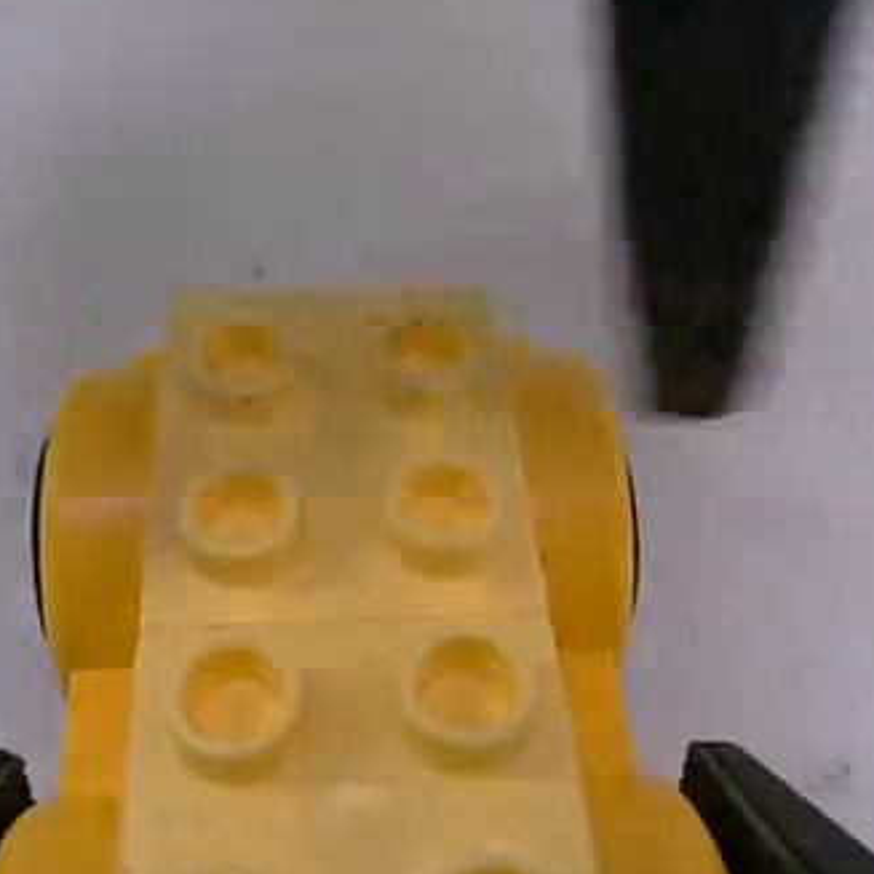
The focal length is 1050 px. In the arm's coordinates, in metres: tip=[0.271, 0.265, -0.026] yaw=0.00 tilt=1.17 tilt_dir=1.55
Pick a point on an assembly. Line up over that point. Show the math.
Assembly: pixel (356, 693)
Where the gripper would land: (368, 808)
Error right in the picture: about -0.001 m
Error up in the picture: about -0.003 m
Picture right, in the arm's axes = (cos(yaw), sin(yaw)) = (cos(0.00), sin(0.00)) = (1.000, 0.000)
Picture up, in the arm's axes = (-sin(yaw), cos(yaw)) = (0.000, 1.000)
Move = error right * picture right + error up * picture up = -0.001 * (1.000, 0.000) + (-0.003) * (0.000, 1.000) = (-0.001, -0.003) m
Goal = tip + move = (0.271, 0.265) + (-0.001, -0.003) = (0.270, 0.262) m
Distance to move = sqrt((-0.001)^2 + (-0.003)^2) = 0.003 m
Lined up before the move (within 0.02 m)? 0.003 < 0.02, so yes
